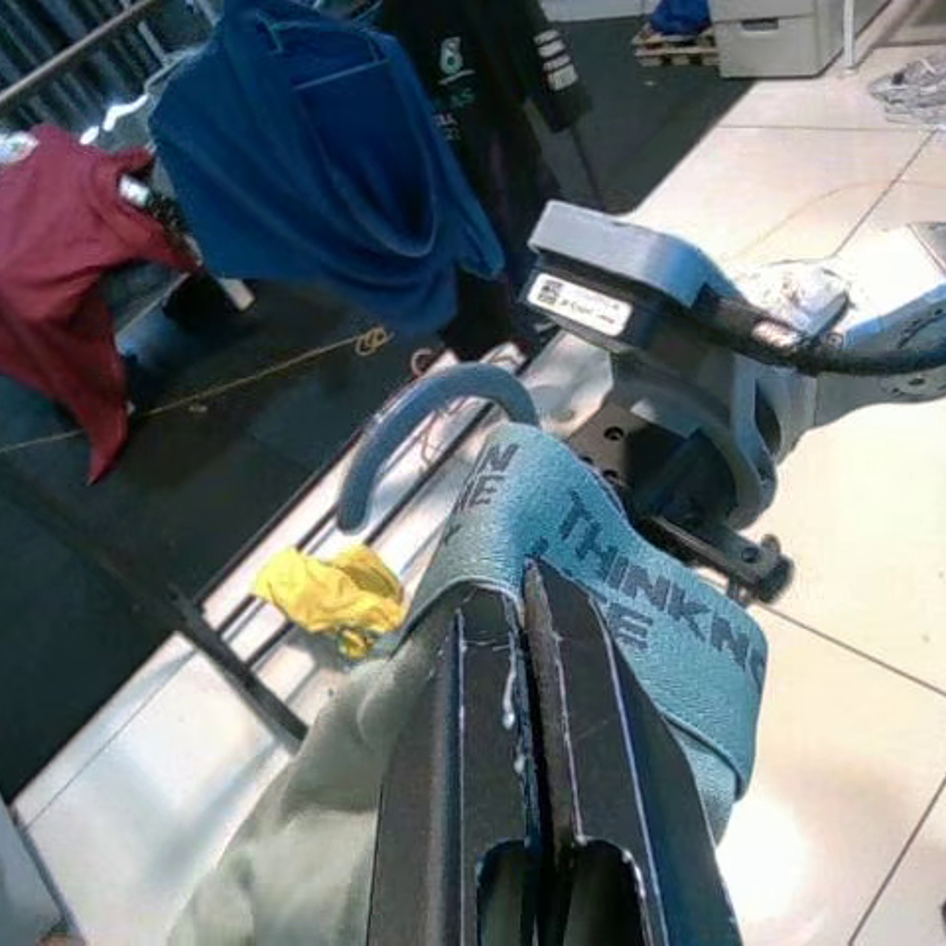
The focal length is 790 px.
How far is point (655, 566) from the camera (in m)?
0.138
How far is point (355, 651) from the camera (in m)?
1.114
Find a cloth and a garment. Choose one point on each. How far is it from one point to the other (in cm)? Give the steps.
Cloth: at (308, 158), depth: about 101.6 cm
Garment: at (487, 58), depth: about 97.9 cm
Gap across the image: about 25.4 cm
Depth gap = 101.6 - 97.9 = 3.7 cm
Total distance = sqrt(gap across the image^2 + depth gap^2) = sqrt(25.4^2 + 3.7^2) = 25.7 cm
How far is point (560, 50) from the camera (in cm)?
102.3
